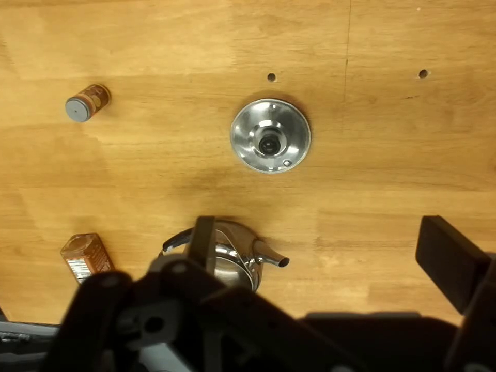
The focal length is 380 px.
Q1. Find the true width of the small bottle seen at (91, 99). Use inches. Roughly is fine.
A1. 1 inch.

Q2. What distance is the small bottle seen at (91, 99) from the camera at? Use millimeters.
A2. 416 millimeters.

